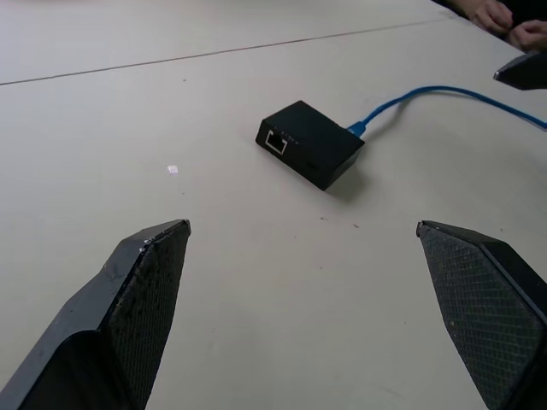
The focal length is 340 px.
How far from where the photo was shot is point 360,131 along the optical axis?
0.255m

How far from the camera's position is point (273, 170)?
0.218 meters

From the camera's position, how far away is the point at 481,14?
60.3cm

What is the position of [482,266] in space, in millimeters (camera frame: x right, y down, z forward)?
(44, 13, 71)

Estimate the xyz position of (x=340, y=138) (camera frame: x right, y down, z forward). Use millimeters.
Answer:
(45, -45, 224)

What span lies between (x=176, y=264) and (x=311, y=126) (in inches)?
6.24

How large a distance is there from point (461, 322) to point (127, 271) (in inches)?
3.00

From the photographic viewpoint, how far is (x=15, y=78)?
0.200 meters

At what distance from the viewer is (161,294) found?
0.078 metres

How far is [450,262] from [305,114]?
168 mm

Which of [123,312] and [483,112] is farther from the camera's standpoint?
[483,112]

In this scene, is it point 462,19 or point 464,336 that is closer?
point 464,336

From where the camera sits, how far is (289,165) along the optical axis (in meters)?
0.222

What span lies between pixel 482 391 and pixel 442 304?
23 mm

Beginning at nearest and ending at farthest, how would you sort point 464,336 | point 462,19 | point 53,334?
point 53,334 < point 464,336 < point 462,19

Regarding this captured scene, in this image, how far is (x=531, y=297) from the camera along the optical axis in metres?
0.060

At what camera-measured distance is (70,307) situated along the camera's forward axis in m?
0.061

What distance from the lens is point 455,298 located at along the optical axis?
0.270ft

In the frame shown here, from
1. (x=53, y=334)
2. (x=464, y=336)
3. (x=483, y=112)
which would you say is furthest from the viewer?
(x=483, y=112)

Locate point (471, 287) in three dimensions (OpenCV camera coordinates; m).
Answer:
(0.045, 0.018, 0.075)

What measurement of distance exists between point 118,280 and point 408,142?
0.265 m

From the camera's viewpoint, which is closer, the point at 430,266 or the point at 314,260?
the point at 430,266
